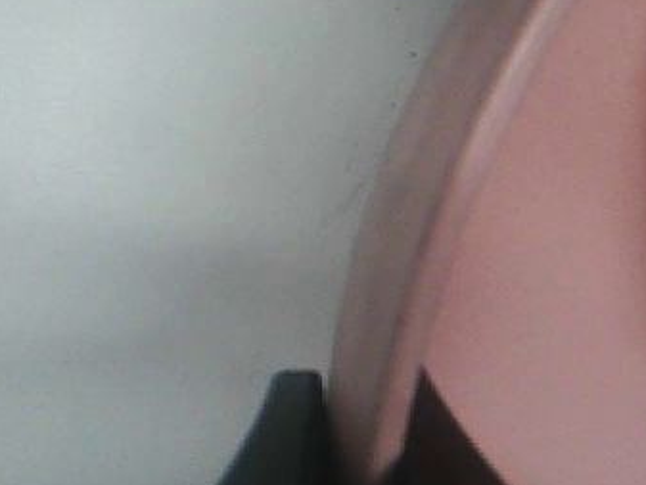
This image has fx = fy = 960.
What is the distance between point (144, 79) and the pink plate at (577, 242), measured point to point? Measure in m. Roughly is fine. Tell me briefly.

The estimated distance from the pink plate at (577, 242) to point (144, 79) is 0.11 m.

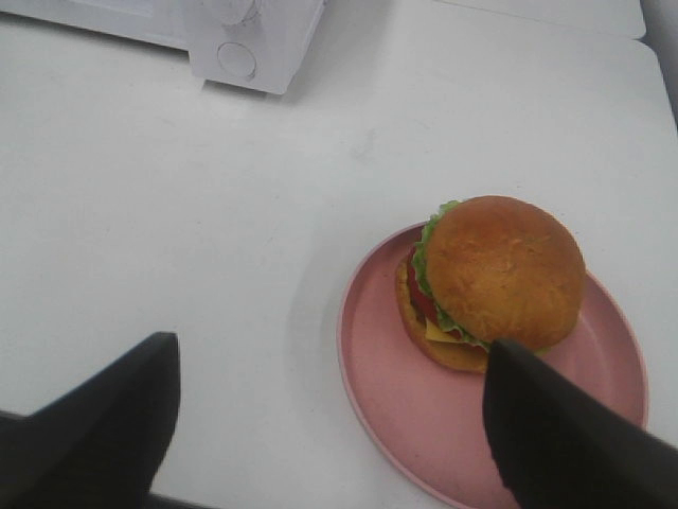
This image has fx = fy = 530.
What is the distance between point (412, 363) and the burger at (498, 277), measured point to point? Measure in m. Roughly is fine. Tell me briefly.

The estimated distance from the burger at (498, 277) to point (412, 363) is 0.09 m.

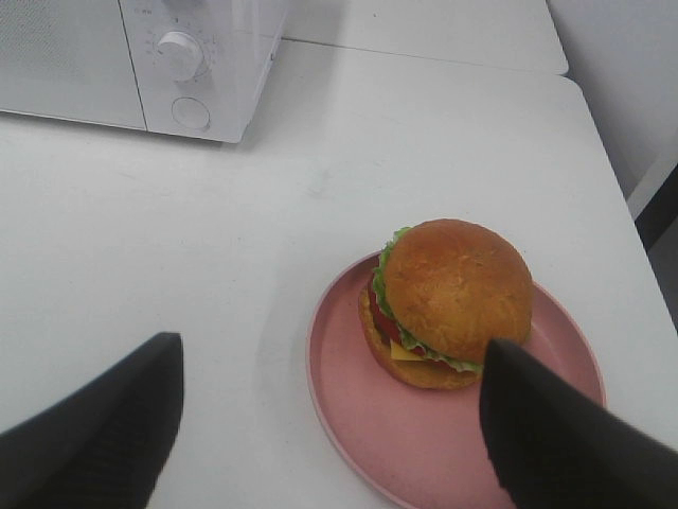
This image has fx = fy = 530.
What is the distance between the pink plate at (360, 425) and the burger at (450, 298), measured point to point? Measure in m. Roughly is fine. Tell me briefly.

The estimated distance from the burger at (450, 298) to the pink plate at (360, 425) is 0.10 m.

